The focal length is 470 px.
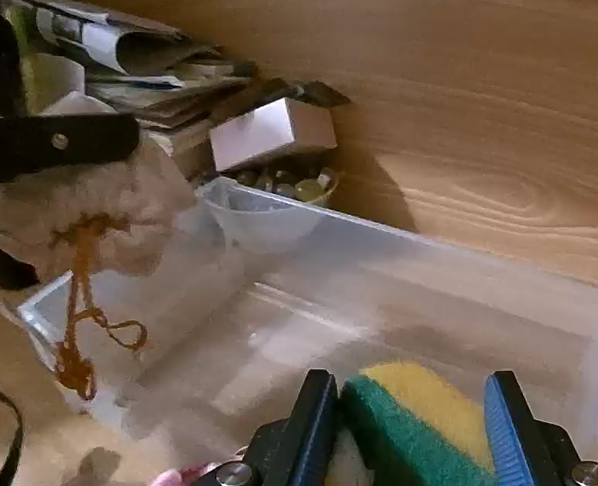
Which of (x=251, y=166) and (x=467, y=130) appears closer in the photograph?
(x=467, y=130)

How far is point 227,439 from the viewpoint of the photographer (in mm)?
230

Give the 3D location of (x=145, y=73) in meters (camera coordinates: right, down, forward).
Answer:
(-0.120, -0.126, 0.330)

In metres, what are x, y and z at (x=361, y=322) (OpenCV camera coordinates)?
(0.039, 0.051, 0.299)

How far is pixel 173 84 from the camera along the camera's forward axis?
1.046 ft

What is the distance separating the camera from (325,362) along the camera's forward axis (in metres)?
0.275

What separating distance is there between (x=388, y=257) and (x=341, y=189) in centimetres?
15.1

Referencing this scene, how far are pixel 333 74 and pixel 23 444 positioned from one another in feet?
1.114

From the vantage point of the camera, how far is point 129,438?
232 millimetres

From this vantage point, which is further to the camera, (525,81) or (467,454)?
(525,81)

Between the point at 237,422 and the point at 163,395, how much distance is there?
1.95 inches

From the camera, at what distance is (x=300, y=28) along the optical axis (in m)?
0.358

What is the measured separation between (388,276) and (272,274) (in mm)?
95

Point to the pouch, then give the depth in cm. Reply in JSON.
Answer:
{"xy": [90, 215], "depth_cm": 15.9}

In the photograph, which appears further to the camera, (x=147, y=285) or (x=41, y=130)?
(x=147, y=285)

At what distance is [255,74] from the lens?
0.395 meters

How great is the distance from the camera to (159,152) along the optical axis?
18.4 cm

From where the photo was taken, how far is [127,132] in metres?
0.164
